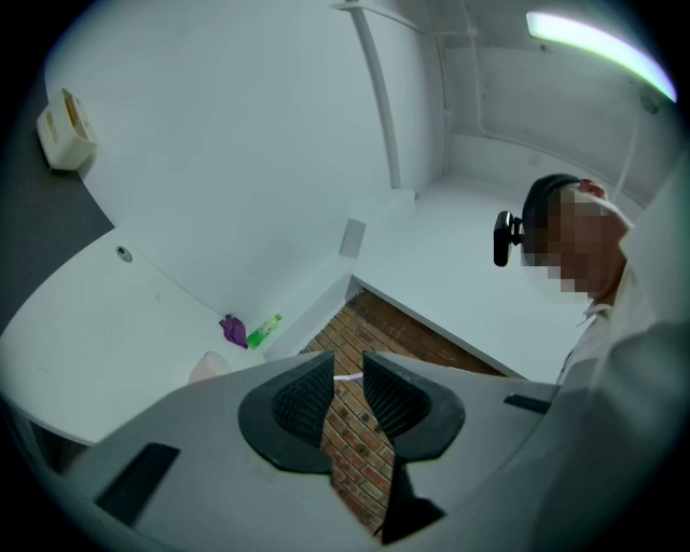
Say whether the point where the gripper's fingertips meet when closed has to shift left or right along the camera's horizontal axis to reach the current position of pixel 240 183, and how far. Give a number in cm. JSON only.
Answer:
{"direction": "left", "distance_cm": 39.4}

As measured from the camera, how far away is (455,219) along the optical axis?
1.004 m

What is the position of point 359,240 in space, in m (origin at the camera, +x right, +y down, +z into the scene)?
(0.075, -0.189, 0.901)

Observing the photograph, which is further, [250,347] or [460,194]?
[460,194]

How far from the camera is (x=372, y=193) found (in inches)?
38.94

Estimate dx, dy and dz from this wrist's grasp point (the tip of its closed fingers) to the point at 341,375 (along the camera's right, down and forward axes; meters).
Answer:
(-0.032, 0.448, 0.618)

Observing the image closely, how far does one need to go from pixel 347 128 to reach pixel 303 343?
3.890ft

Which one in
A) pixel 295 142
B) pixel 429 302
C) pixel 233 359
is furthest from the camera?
pixel 429 302

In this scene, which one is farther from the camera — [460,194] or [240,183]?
[460,194]

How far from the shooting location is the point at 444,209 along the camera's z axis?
110.0 cm

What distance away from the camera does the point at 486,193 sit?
1.105m

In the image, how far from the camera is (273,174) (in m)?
0.558

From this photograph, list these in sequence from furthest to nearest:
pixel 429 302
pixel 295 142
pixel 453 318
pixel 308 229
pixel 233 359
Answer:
pixel 308 229
pixel 429 302
pixel 453 318
pixel 295 142
pixel 233 359

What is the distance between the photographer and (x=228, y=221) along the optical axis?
518 millimetres

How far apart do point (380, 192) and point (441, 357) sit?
3.440 feet

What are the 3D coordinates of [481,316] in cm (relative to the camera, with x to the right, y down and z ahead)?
(60.0, 18.7, 58.9)

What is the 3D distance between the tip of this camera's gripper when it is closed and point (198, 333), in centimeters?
59.0

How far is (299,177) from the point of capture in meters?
0.638

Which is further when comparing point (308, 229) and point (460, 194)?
point (460, 194)

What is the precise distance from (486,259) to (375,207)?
2.386 feet

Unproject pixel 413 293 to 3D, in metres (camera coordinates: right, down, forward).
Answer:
(0.330, 0.095, 0.762)

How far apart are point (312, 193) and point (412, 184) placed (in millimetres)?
871

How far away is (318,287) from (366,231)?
1.327ft

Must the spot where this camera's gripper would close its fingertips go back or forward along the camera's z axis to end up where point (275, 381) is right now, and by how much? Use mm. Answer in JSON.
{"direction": "back", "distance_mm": 42}

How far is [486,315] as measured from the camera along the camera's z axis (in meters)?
0.583

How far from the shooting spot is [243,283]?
0.659 metres

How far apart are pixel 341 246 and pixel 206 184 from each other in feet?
2.450
